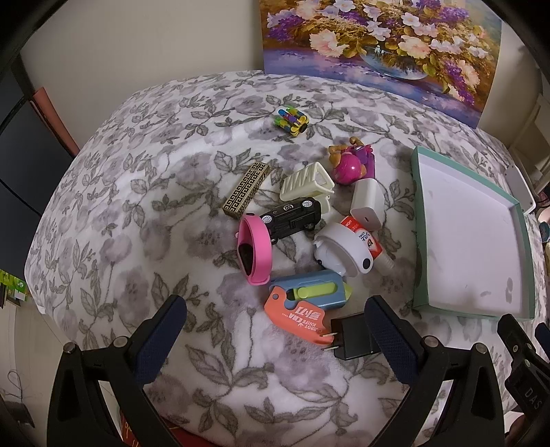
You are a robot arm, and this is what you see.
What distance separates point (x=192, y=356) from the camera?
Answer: 13.5 cm.
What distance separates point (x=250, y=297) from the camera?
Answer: 15.3 cm.
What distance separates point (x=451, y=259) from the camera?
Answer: 15.1 cm.
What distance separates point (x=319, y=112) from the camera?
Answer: 24.7 cm.
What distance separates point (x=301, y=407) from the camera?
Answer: 11.4 cm.
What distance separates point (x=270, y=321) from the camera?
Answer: 14.5 cm.
